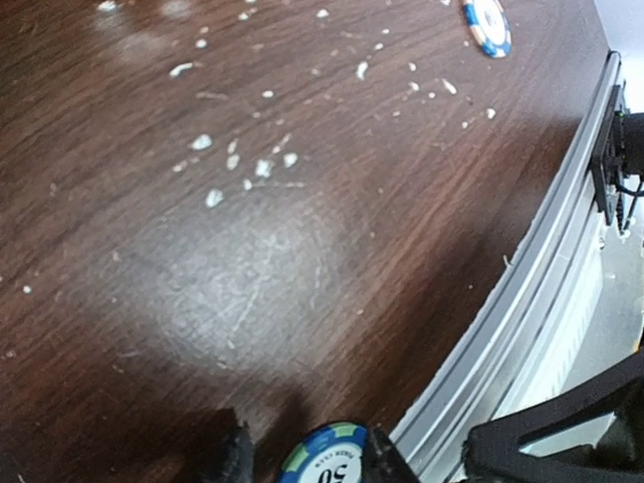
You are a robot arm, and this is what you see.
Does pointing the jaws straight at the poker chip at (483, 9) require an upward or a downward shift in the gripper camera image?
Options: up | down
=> up
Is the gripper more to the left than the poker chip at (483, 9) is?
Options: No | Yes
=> Yes
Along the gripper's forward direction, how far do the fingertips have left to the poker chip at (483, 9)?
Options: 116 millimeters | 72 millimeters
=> 116 millimeters
